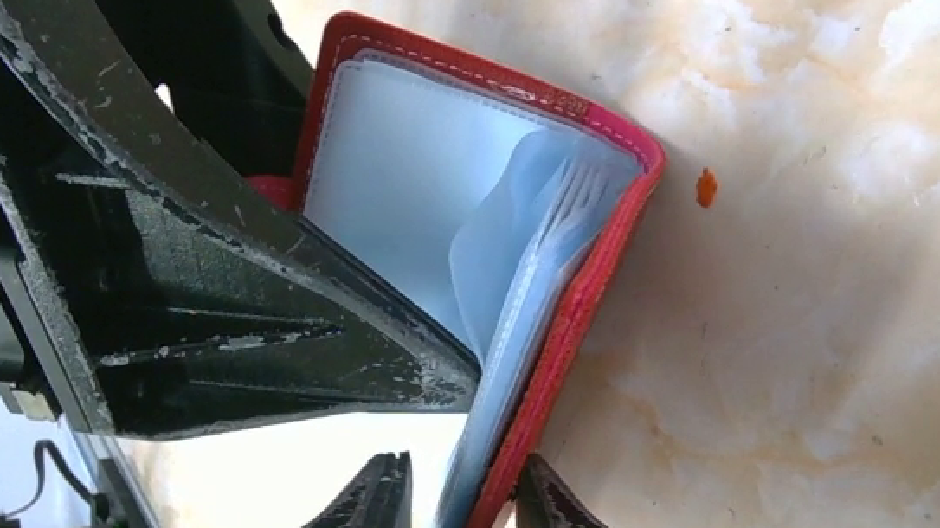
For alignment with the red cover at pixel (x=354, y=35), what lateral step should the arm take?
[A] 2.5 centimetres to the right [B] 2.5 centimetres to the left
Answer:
B
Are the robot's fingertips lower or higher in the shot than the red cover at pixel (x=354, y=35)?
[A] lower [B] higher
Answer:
A
